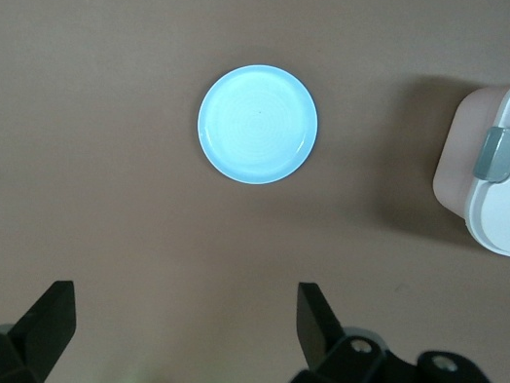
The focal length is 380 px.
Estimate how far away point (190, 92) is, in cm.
60.4
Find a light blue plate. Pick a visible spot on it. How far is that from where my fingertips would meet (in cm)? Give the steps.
Where the fingertips would meet: pixel (185, 303), depth: about 16.4 cm
Light blue plate: pixel (257, 120), depth: about 60.3 cm
Ahead = object depth - fingertip depth = 60.3 - 16.4 = 43.9 cm
Right of the fingertips: about 8.7 cm
Down from the fingertips: about -12.7 cm
Straight-line distance = sqrt(ahead^2 + right^2 + down^2) = sqrt(43.9^2 + 8.7^2 + (-12.7)^2) = 46.5 cm
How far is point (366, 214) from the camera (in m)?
0.626
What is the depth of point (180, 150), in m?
0.621
